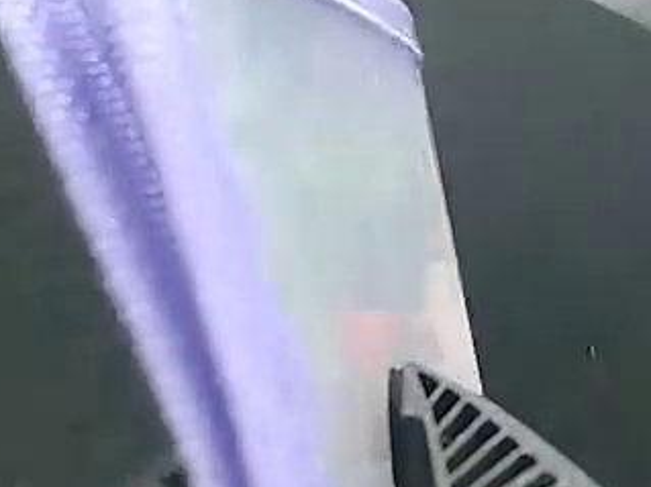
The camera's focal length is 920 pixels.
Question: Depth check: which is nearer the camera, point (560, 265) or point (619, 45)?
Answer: Point (560, 265)

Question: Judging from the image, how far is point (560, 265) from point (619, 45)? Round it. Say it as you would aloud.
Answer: Eighteen centimetres

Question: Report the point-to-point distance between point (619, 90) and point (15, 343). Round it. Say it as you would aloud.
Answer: Twenty-nine centimetres

